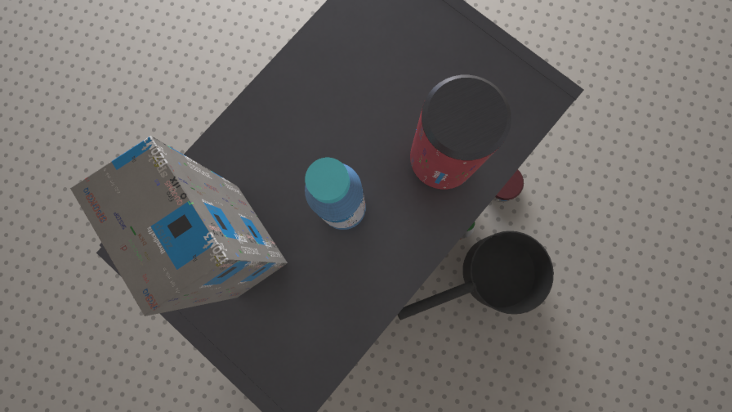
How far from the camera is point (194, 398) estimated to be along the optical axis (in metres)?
0.94

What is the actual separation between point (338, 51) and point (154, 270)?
0.30 metres

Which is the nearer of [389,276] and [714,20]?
[389,276]

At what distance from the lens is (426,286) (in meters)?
0.96

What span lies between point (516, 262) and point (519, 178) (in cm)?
19.2

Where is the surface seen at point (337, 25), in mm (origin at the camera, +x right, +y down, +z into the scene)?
(-30, -194, 454)

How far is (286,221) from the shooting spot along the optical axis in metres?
0.42

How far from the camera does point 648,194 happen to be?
98.0 centimetres

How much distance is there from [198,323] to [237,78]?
0.79 meters

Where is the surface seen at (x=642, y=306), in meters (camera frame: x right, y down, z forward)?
(0.618, 0.224, 0.943)

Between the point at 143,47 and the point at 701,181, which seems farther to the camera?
the point at 143,47

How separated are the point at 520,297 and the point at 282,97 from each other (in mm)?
741

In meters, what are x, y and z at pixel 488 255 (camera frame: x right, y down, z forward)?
(0.279, 0.113, 0.966)

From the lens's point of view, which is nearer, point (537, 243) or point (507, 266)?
point (537, 243)

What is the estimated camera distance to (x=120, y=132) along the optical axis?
1040 mm

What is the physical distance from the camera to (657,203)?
3.201 feet

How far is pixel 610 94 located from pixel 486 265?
515 millimetres

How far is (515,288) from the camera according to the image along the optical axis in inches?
37.53

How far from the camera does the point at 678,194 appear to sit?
0.98 meters

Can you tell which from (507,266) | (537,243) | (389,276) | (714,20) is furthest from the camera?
(714,20)

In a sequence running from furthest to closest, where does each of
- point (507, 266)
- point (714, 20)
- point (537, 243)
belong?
point (714, 20), point (507, 266), point (537, 243)

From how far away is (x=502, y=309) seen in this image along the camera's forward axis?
909 millimetres

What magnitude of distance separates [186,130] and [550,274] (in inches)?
35.40
